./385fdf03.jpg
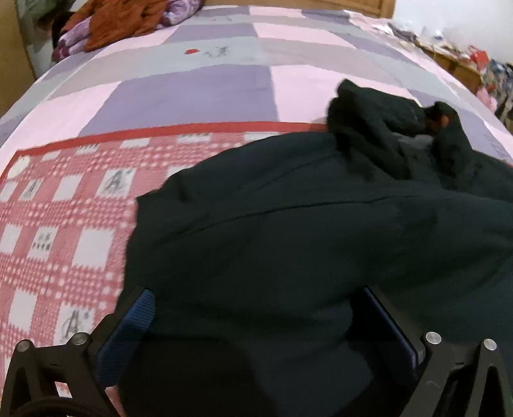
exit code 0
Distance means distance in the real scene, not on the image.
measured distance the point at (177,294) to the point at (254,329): 42mm
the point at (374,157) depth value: 137mm
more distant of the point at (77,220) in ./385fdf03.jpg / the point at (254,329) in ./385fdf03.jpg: the point at (77,220) in ./385fdf03.jpg
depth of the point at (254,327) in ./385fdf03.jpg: 87mm
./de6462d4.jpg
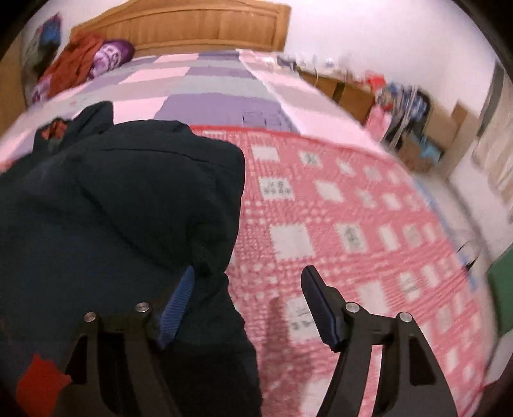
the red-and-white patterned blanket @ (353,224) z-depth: 227mm
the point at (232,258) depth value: 172mm
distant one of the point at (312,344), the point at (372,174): the point at (372,174)
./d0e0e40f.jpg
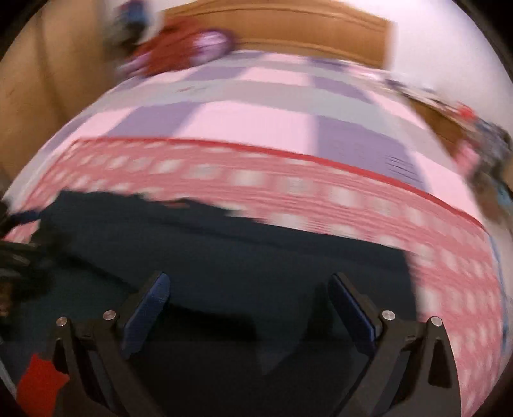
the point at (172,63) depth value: 881mm
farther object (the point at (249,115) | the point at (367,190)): the point at (249,115)
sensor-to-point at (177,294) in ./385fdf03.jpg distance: 95mm
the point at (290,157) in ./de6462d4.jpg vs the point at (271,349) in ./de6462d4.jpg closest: the point at (271,349) in ./de6462d4.jpg
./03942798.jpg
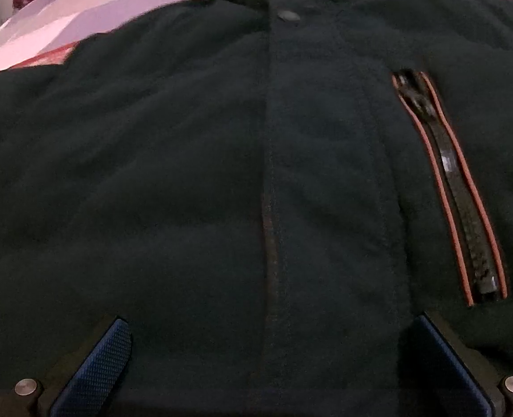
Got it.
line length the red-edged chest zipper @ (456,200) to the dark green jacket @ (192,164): 133mm
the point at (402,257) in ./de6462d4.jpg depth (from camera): 208mm
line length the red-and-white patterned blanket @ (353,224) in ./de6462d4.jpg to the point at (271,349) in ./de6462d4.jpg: 178mm
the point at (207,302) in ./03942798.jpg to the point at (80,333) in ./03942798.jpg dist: 66mm
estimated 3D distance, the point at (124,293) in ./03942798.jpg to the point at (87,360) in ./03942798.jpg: 44mm
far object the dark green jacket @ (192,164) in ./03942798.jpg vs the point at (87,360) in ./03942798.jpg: the dark green jacket @ (192,164) in ./03942798.jpg
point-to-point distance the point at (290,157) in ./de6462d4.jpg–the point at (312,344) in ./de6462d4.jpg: 258mm
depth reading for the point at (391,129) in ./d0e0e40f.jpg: 455mm
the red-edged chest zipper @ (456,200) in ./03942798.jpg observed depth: 118mm
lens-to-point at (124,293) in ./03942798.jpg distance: 114mm
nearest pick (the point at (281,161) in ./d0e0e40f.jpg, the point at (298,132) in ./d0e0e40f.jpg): the point at (281,161) in ./d0e0e40f.jpg
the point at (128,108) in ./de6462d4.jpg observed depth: 362mm
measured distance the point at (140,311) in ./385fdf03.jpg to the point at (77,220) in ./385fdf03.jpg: 124mm
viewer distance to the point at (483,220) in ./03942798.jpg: 110mm
